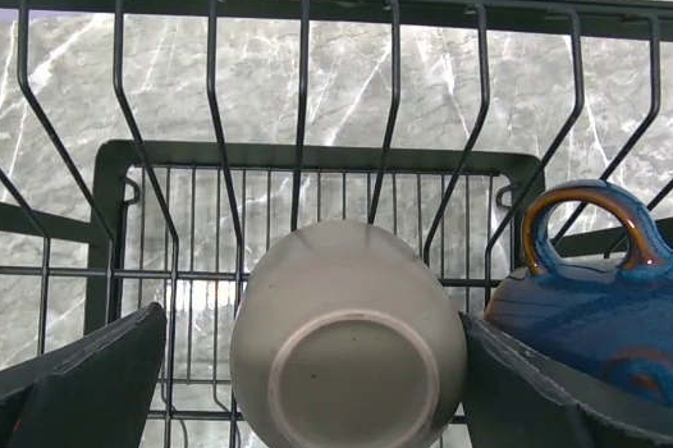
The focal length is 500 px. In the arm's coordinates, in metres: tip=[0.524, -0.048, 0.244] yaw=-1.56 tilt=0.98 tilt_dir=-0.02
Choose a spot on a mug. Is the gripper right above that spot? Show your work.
Mug: at (348, 342)
Where the gripper would land: (308, 321)
Offset right in the image ≈ 0.009 m
Offset up in the image ≈ -0.003 m
Image right, in the arm's axes = (cos(yaw), sin(yaw)) = (cos(-1.56), sin(-1.56)) = (0.011, -1.000)
Image up, in the arm's axes = (-sin(yaw), cos(yaw)) = (1.000, 0.011)
Move = offset right × image right + offset up × image up = 0.009 × (0.011, -1.000) + (-0.003) × (1.000, 0.011) = (-0.003, -0.009) m
Target = tip + move = (0.524, -0.048) + (-0.003, -0.009) = (0.521, -0.057) m
Distance to move = √((-0.003)² + (-0.009)²) = 0.009 m
Lined up (within 0.02 m)? 0.009 < 0.02, so yes
